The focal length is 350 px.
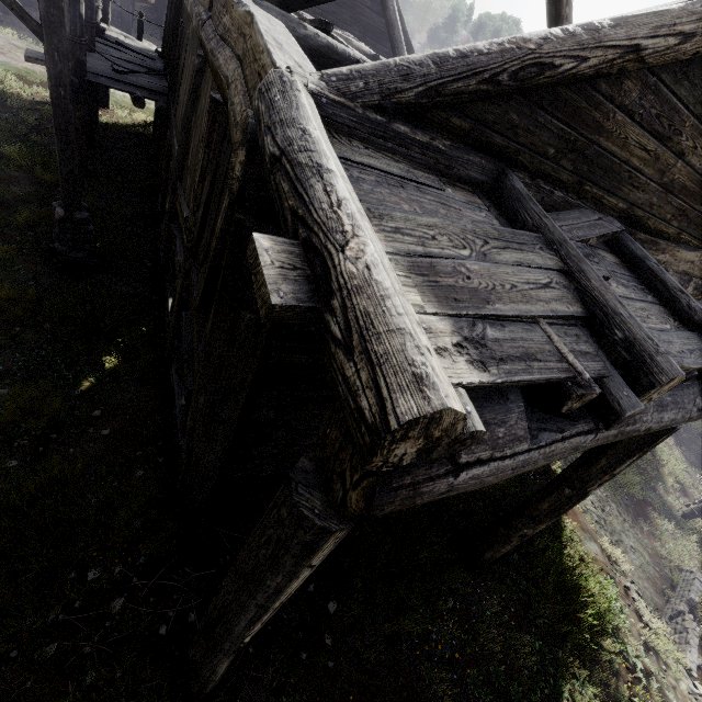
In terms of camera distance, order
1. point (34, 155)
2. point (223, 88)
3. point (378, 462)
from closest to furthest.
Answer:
point (378, 462) < point (223, 88) < point (34, 155)

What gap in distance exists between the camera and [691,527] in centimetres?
1452

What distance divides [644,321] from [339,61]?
601 cm

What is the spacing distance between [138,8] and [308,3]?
30.3 m

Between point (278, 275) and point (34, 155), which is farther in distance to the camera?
point (34, 155)

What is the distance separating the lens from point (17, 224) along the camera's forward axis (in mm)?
7719

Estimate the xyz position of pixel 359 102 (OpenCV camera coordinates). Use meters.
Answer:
(0.06, -1.77, 2.50)

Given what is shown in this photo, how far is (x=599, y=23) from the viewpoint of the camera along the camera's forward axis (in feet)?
8.79

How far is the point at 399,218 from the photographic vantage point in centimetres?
219

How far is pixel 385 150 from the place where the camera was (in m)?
2.70

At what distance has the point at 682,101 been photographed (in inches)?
136

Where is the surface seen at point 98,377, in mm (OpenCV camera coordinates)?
(-4330, 460, 6012)

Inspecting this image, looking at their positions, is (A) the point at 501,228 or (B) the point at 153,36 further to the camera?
(B) the point at 153,36

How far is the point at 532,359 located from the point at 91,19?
14068mm

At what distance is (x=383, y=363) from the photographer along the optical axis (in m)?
1.26

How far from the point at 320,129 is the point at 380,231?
717 mm

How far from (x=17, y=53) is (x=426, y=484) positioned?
22.3 m

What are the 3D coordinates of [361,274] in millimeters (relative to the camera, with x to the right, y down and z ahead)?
(43, -318, 1462)

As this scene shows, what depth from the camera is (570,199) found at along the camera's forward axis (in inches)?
157

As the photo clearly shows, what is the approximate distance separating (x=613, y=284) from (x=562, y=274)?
49.9 inches

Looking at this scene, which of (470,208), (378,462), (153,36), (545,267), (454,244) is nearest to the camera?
(378,462)

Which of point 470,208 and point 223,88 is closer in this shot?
point 470,208

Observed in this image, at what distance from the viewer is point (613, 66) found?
111 inches
